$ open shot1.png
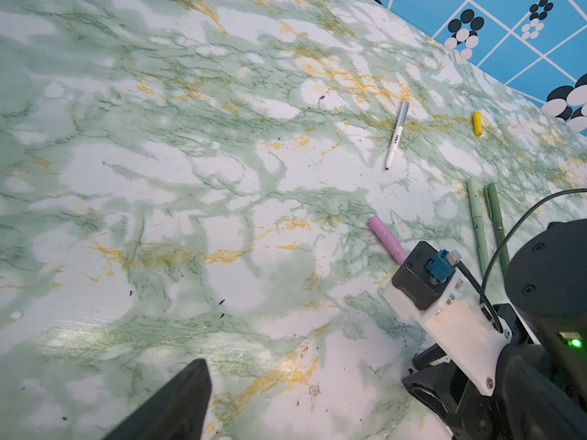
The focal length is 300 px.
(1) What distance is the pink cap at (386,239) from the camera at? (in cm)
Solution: The camera sees the pink cap at (386,239) at a depth of 31.1 cm.
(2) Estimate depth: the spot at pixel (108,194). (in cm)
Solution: In camera coordinates, the spot at pixel (108,194) has a depth of 26.3 cm.
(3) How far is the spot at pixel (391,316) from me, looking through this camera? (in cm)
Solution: In this image, the depth of the spot at pixel (391,316) is roughly 29.5 cm.
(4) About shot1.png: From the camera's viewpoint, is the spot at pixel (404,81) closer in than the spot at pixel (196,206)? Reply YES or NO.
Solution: NO.
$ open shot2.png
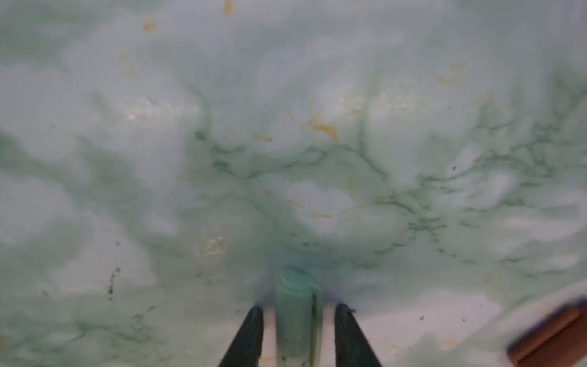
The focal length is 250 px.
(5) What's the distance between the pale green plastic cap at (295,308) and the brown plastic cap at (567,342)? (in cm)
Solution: A string stretched from the pale green plastic cap at (295,308) to the brown plastic cap at (567,342) would measure 10.9 cm.
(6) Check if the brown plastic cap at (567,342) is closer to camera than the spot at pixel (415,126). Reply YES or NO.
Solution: NO.
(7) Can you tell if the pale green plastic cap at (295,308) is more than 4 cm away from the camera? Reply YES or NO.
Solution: YES.
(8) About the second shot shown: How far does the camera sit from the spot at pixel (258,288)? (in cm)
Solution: Looking through the camera, the spot at pixel (258,288) is about 9.2 cm away.
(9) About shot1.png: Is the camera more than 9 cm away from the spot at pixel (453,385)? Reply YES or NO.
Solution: YES.
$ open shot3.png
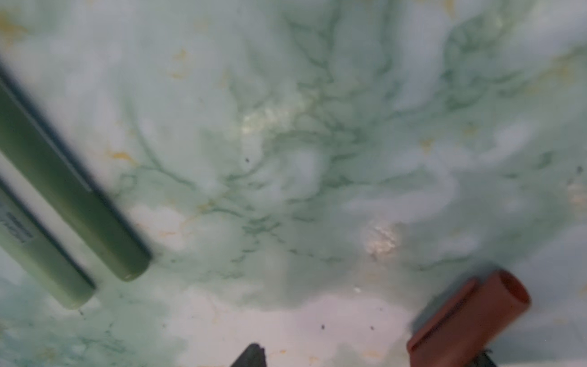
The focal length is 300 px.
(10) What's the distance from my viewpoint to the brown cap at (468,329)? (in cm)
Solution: Measured from the camera, the brown cap at (468,329) is 7.2 cm away.
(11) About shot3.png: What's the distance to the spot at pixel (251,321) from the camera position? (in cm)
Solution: Relative to the camera, the spot at pixel (251,321) sits at a depth of 11.9 cm.
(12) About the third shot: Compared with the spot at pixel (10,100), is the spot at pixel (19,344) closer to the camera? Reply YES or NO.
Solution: NO.
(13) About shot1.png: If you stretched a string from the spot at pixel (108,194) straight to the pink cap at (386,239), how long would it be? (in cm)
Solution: The distance from the spot at pixel (108,194) to the pink cap at (386,239) is 24.7 cm.
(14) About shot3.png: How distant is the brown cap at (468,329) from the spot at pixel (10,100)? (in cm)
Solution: The vector from the spot at pixel (10,100) to the brown cap at (468,329) has a length of 14.4 cm.
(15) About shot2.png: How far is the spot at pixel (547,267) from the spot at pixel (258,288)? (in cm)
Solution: A string stretched from the spot at pixel (547,267) to the spot at pixel (258,288) would measure 11.0 cm.
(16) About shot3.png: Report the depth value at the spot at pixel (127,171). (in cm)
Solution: The distance between the lens and the spot at pixel (127,171) is 11.0 cm.
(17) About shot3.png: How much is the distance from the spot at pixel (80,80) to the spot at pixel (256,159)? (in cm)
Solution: Measured point to point, the spot at pixel (80,80) and the spot at pixel (256,159) are 5.5 cm apart.
